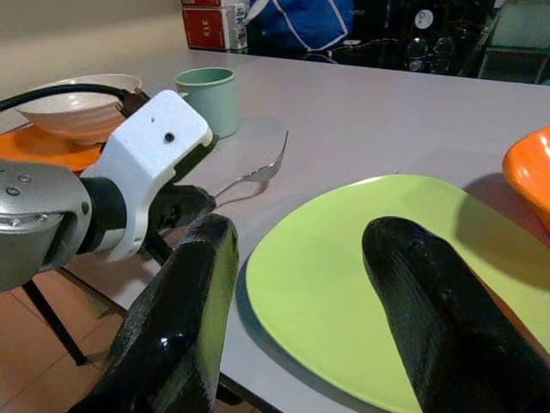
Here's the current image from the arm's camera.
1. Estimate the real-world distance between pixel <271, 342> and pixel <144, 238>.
Straight line: 4 inches.
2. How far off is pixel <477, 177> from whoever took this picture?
That's 14 inches.
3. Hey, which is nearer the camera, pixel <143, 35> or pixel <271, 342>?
Pretty sure it's pixel <271, 342>.
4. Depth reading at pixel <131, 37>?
Approximately 35 inches.
